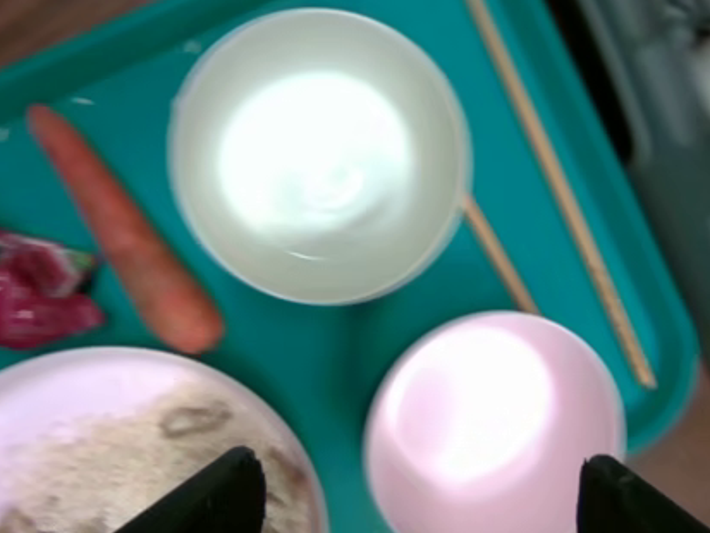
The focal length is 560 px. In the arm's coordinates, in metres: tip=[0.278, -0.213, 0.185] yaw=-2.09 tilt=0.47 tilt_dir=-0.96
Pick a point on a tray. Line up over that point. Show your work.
Tray: at (308, 355)
Where the gripper would land: (341, 335)
Gap right in the picture ≈ -0.016 m
Gap up in the picture ≈ -0.009 m
Picture right, in the arm's axes = (cos(yaw), sin(yaw)) = (cos(-2.09), sin(-2.09)) = (-0.496, -0.868)
Picture up, in the arm's axes = (-sin(yaw), cos(yaw)) = (0.868, -0.496)
Move = gap right * picture right + gap up * picture up = -0.016 * (-0.496, -0.868) + (-0.009) * (0.868, -0.496) = (0.000, 0.018) m
Target = tip + move = (0.278, -0.213) + (0.000, 0.018) = (0.278, -0.195) m
Distance to move = sqrt(0.000^2 + 0.018^2) = 0.018 m
Lined up before moving (within 0.02 m)? 0.018 < 0.02, so yes
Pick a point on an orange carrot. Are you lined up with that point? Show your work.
Orange carrot: at (177, 312)
Where the gripper would land: (341, 335)
Gap right in the picture ≈ -0.072 m
Gap up in the picture ≈ 0.014 m
Picture right, in the arm's axes = (cos(yaw), sin(yaw)) = (cos(-2.09), sin(-2.09)) = (-0.496, -0.868)
Picture up, in the arm's axes = (-sin(yaw), cos(yaw)) = (0.868, -0.496)
Move = gap right * picture right + gap up * picture up = -0.072 * (-0.496, -0.868) + 0.014 * (0.868, -0.496) = (0.048, 0.056) m
Target = tip + move = (0.278, -0.213) + (0.048, 0.056) = (0.326, -0.157) m
Distance to move = sqrt(0.048^2 + 0.056^2) = 0.074 m
Lined up (within 0.02 m)? 0.074 >= 0.02, so no
